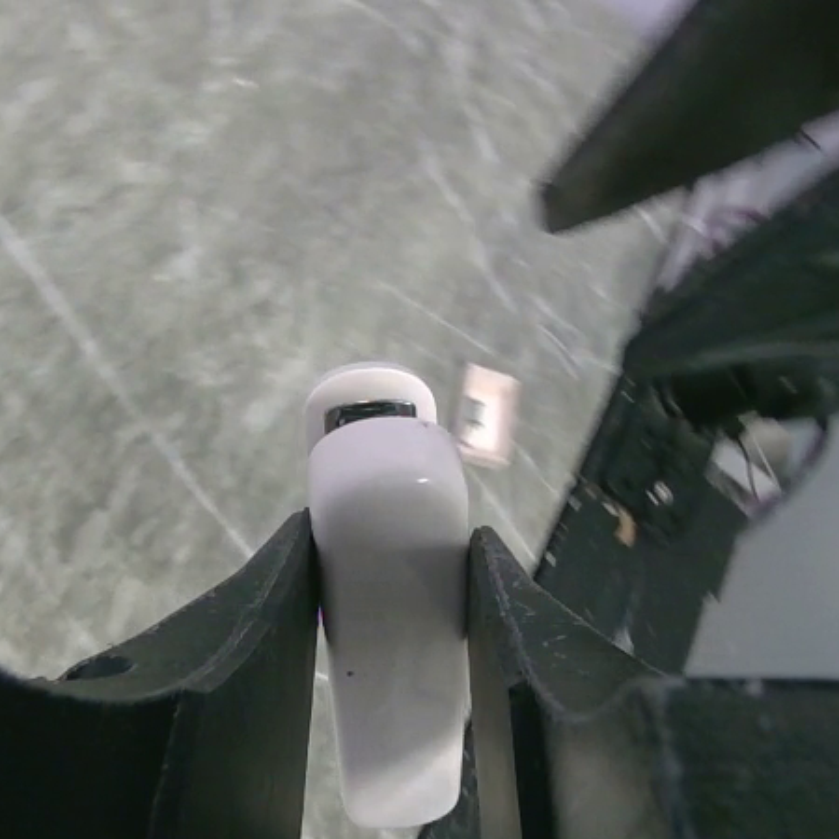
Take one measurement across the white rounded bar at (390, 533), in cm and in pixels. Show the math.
Physical size ≈ 10.5 cm
Opposite edges: (376, 366), (415, 827)
Size in pixels = sqrt((415 - 376)^2 + (827 - 366)^2) = 463 px
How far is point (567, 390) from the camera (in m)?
0.45
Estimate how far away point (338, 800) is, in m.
0.34
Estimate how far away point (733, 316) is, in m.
0.12
